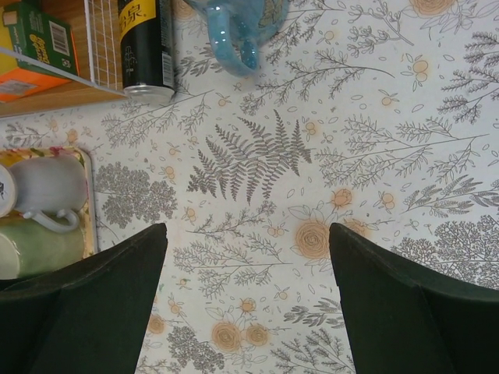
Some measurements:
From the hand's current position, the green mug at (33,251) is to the left.
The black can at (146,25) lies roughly 11 inches from the fingertips.
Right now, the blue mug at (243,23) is 8 inches from the gripper tips.
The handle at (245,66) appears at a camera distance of 11 inches.
